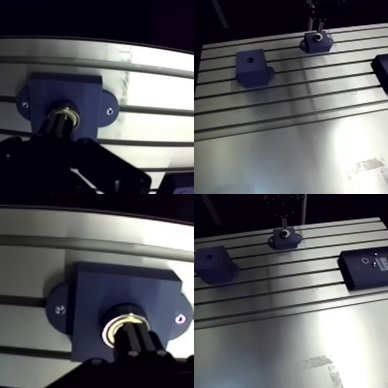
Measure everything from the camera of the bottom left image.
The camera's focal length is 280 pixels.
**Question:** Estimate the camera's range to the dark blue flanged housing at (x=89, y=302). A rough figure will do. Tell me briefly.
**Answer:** Looking through the camera, the dark blue flanged housing at (x=89, y=302) is about 0.20 meters away.

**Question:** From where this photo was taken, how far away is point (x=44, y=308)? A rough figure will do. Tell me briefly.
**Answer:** Point (x=44, y=308) has a depth from the camera of 0.23 meters.

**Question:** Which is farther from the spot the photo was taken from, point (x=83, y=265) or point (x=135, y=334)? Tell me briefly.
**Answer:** Comparing how far point (x=83, y=265) and point (x=135, y=334) are from the camera, the farther is point (x=83, y=265).

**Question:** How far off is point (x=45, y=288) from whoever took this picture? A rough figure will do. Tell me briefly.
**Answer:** The camera is separated from point (x=45, y=288) by 0.22 meters.

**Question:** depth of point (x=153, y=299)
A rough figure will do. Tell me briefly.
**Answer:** Looking through the camera, point (x=153, y=299) is about 0.20 meters away.

